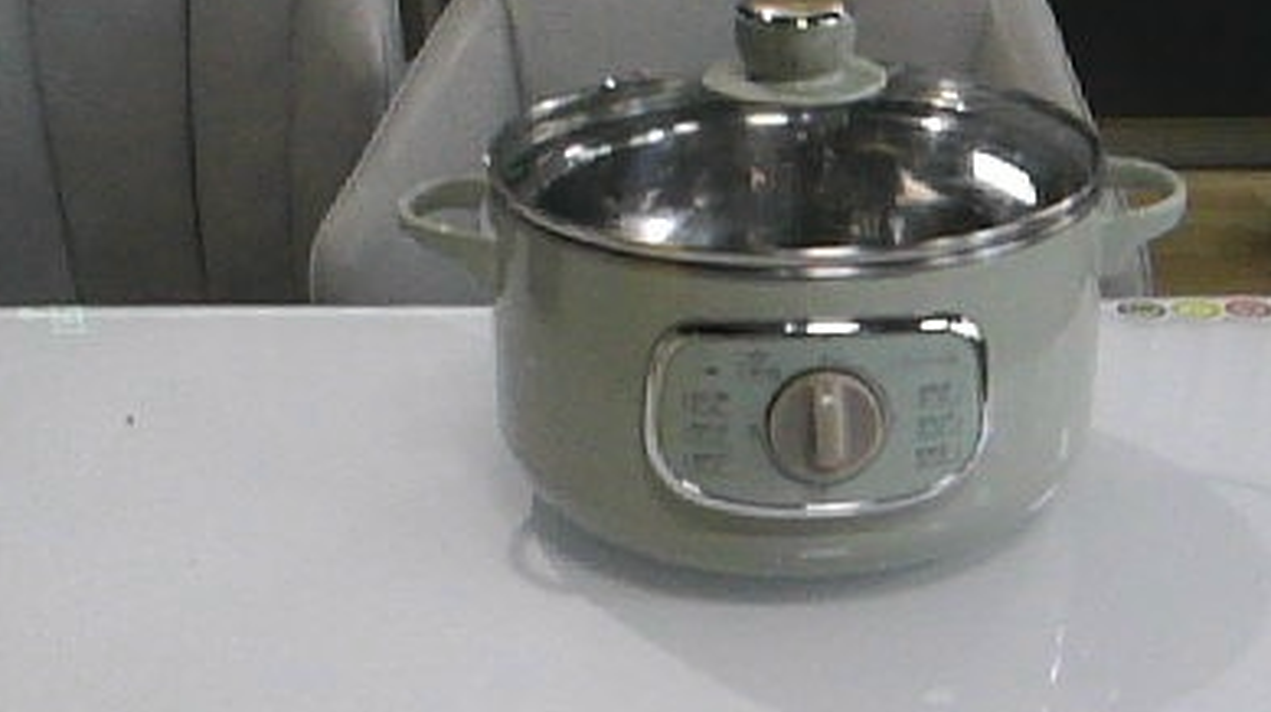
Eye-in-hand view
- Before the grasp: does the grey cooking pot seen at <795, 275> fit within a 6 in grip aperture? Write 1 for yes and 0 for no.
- 0
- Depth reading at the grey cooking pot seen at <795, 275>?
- 21.0 in.
